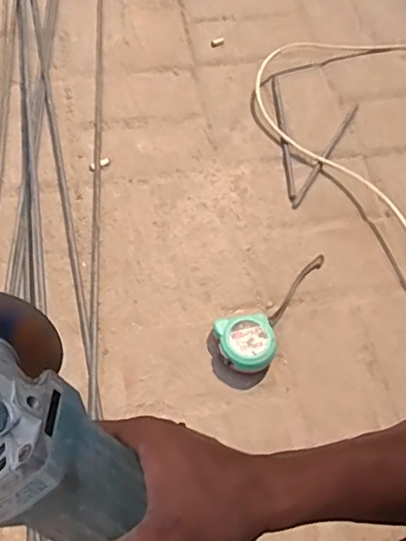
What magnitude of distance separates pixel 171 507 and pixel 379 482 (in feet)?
0.41

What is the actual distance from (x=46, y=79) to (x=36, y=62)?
0.143 ft

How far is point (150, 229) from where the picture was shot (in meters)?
0.72

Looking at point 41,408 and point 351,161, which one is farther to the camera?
point 351,161

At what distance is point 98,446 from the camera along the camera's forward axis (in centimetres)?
30.6

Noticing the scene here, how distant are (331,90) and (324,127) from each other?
0.257 ft

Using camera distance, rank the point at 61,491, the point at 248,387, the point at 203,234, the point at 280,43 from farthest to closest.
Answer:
the point at 280,43
the point at 203,234
the point at 248,387
the point at 61,491

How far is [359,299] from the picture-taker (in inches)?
27.95

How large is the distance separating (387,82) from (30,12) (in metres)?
0.62

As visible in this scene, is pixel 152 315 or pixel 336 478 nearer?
pixel 336 478

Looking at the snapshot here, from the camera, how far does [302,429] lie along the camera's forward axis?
632 mm

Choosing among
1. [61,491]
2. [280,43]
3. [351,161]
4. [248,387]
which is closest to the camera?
[61,491]

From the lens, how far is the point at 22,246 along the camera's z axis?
0.69 m

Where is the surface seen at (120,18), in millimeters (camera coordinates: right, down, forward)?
(-148, -451, 910)

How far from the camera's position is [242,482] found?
12.82 inches

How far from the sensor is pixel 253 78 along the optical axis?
2.806ft

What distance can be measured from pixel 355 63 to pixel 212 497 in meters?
0.80

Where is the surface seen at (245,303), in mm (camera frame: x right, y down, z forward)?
(52, 40, 685)

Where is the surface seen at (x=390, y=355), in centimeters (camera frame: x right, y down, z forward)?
(22.4, 10.0, 67.9)

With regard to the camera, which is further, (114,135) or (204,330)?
(114,135)

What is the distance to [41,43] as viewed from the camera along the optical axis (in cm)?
85.5

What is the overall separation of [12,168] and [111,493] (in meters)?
0.56

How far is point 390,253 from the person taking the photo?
0.75 m
